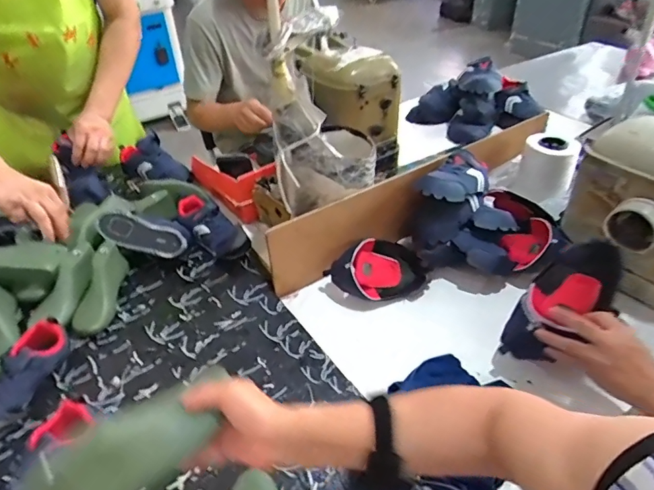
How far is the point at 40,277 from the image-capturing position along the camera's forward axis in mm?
843

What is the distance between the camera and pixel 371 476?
45.3 centimetres

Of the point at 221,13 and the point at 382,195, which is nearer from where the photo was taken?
the point at 382,195

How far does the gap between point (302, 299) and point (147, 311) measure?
29.6 centimetres

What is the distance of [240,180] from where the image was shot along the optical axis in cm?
100.8

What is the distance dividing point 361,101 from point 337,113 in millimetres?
87

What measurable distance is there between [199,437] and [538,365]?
53.4 cm

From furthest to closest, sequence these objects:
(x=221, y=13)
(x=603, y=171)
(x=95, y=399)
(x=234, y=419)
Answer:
(x=221, y=13)
(x=603, y=171)
(x=95, y=399)
(x=234, y=419)

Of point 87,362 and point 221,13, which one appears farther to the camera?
point 221,13

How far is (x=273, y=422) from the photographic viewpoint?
41.8 centimetres

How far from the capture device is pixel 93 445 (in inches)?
15.37

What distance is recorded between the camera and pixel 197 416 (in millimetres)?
441

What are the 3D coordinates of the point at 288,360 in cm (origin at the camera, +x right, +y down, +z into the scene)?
(-6.4, 19.4, 75.3)

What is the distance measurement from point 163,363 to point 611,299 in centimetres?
81.4

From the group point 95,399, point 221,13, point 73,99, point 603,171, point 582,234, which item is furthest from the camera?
point 221,13

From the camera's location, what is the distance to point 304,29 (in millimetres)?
757

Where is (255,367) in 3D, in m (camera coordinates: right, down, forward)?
(-0.117, 0.201, 0.733)

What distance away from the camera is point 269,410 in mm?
426

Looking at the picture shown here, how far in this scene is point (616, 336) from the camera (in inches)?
24.26

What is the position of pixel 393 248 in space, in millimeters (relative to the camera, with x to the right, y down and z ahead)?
(135, 8, 922)

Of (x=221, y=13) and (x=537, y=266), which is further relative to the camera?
(x=221, y=13)

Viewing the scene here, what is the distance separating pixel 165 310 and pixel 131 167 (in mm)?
522

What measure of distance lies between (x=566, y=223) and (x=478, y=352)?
324mm
